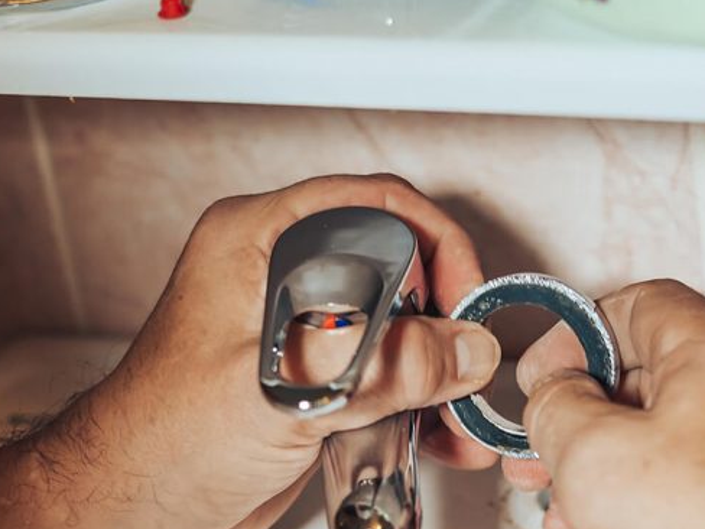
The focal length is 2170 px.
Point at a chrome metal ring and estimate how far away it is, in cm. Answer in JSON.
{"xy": [565, 311], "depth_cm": 64.0}
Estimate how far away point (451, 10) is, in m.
0.619
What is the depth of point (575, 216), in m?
0.740
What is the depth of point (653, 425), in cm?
59.2
